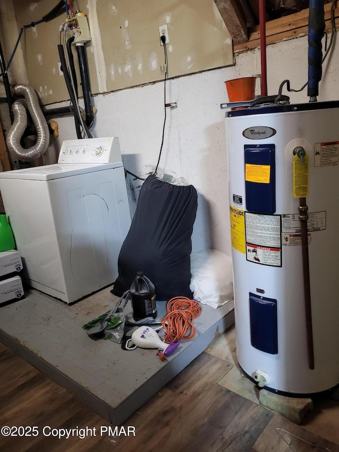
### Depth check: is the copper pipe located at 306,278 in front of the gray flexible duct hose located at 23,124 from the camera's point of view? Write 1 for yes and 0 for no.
1

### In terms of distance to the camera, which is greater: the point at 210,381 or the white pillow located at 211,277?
white pillow located at 211,277

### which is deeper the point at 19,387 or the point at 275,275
point at 19,387

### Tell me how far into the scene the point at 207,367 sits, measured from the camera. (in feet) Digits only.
7.5

